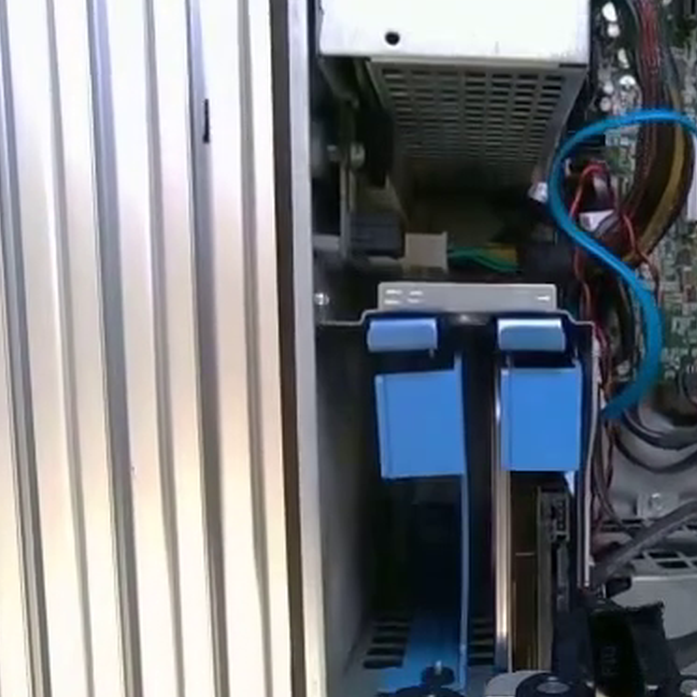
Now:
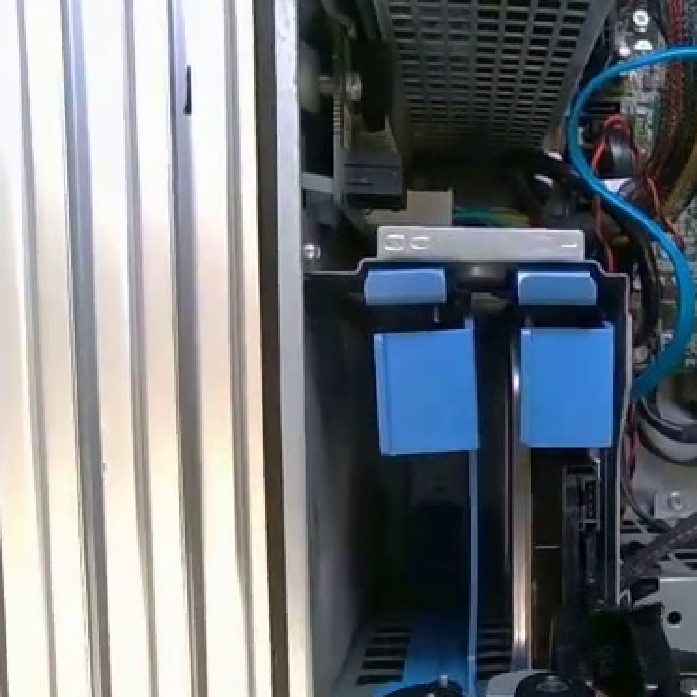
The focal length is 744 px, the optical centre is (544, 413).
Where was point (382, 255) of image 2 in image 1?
[382, 307]
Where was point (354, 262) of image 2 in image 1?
[358, 312]
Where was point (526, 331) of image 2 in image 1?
[505, 372]
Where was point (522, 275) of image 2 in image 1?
[502, 324]
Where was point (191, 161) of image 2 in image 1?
[209, 189]
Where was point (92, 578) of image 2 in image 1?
[123, 570]
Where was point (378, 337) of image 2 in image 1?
[379, 378]
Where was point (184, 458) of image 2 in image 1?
[204, 462]
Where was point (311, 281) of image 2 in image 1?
[322, 332]
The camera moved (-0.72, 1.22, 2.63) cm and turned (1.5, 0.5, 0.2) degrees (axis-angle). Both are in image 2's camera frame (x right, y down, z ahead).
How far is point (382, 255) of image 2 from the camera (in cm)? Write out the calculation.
Match in image 1: (382, 307)
Lens distortion: small
Corrected for the turn = (382, 307) rotated by (-1.5, -0.5, -0.2) degrees = (375, 327)
Parallax in y = 327 - 255 = 72 px
Pixels from centre = 327 - 413 = -86 px
Depth = (focal length * move down - pixels from centre * move ahead) / parallax = (744 * 1.22 - (-86) * 2.63) / 72 = (907.68 - (-226.18)) / 72 = 1133.86 / 72 = 15.7 cm
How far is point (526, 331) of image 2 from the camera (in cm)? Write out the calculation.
Match in image 1: (505, 372)
Lens distortion: small
Corrected for the turn = (505, 372) rotated by (-1.5, -0.5, -0.2) degrees = (498, 392)
Parallax in y = 392 - 331 = 61 px
Pixels from centre = 392 - 413 = -21 px
Depth = (focal length * move down - pixels from centre * move ahead) / parallax = (744 * 1.22 - (-21) * 2.63) / 61 = (907.68 - (-55.23)) / 61 = 962.91 / 61 = 15.8 cm
